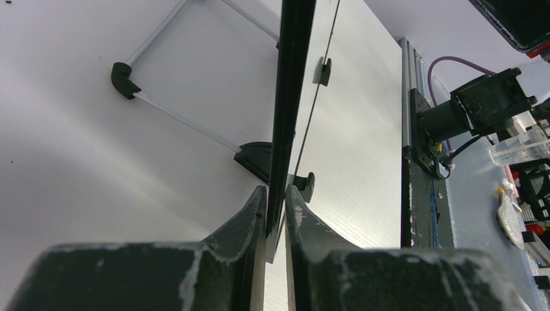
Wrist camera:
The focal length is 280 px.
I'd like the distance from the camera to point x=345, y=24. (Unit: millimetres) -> 471 millimetres
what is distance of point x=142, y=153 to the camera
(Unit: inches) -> 7.0 inches
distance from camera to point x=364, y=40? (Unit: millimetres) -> 505 millimetres
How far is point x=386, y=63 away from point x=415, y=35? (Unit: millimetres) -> 241 millimetres
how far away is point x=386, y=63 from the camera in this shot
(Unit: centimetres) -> 53.1 centimetres
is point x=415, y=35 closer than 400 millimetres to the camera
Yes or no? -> no
